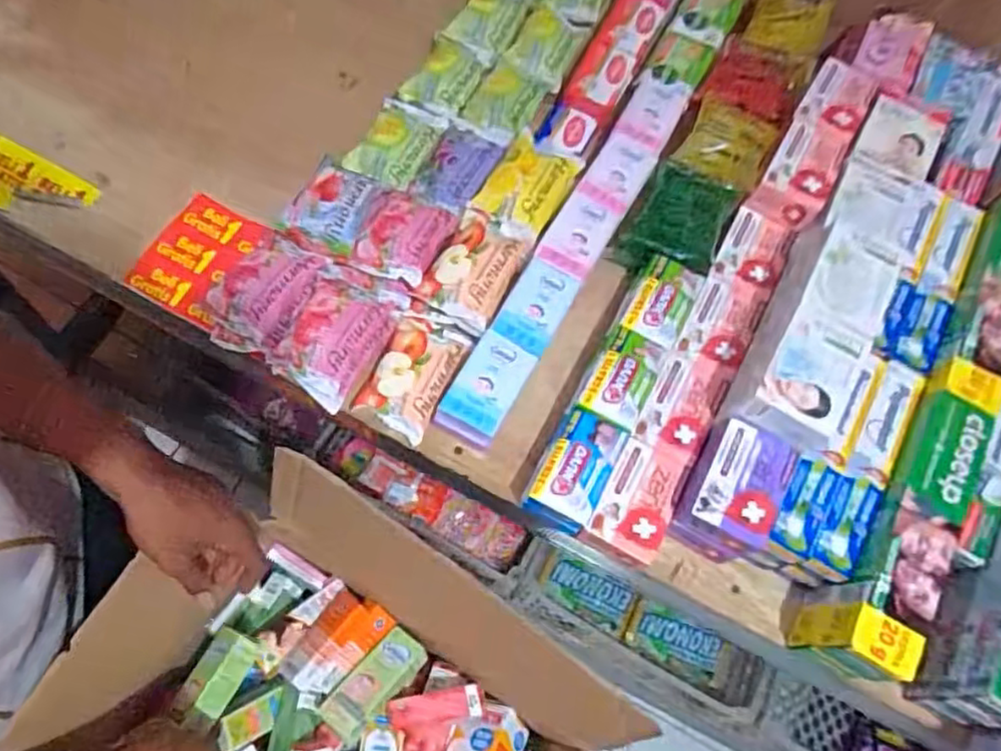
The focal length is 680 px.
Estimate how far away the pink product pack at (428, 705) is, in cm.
68.7
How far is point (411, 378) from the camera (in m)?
0.552
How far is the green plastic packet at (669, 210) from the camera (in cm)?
61.4
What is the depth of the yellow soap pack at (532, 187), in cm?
60.9
